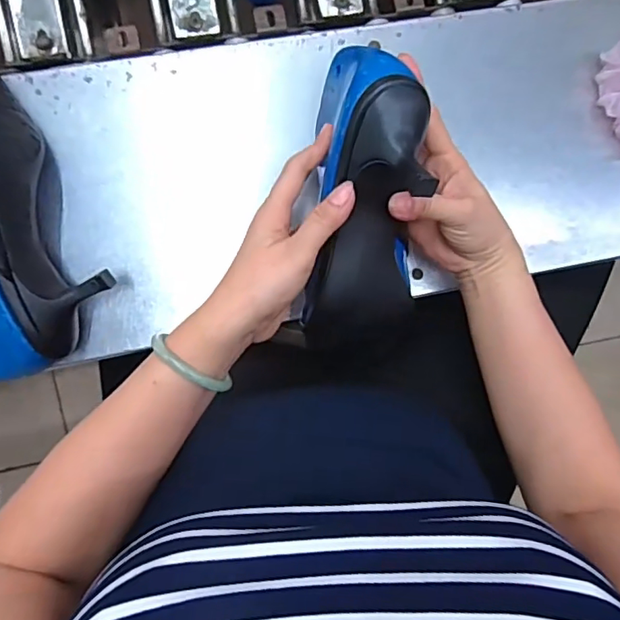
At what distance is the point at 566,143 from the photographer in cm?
47.8

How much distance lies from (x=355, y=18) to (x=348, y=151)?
22.0 cm

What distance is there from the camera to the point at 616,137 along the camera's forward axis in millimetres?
479

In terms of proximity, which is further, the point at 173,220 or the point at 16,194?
the point at 173,220

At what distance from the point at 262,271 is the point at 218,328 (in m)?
0.045

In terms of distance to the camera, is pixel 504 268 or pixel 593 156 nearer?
pixel 504 268

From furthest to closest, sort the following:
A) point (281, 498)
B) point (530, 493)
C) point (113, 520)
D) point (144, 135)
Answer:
point (144, 135)
point (530, 493)
point (281, 498)
point (113, 520)

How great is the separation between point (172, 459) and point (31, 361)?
5.22 inches

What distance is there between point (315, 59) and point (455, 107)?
131 millimetres

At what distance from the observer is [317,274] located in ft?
1.248

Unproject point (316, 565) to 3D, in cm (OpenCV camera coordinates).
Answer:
(0.4, 12.7, 26.2)

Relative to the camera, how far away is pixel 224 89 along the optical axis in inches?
17.97

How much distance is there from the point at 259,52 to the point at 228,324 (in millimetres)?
260

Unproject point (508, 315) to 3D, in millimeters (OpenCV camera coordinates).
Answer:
(154, 4, 402)

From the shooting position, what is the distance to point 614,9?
0.475 metres

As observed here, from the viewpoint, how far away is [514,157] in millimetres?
473

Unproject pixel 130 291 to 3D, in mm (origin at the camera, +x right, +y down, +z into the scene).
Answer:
(-152, -16, 459)

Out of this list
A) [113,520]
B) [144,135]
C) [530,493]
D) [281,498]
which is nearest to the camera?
[113,520]

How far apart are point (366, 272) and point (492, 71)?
0.774 feet

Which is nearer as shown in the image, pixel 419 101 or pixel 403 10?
pixel 419 101

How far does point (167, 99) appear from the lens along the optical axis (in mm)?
452

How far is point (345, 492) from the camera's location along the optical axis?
14.62 inches

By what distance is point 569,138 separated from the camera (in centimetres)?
48.0
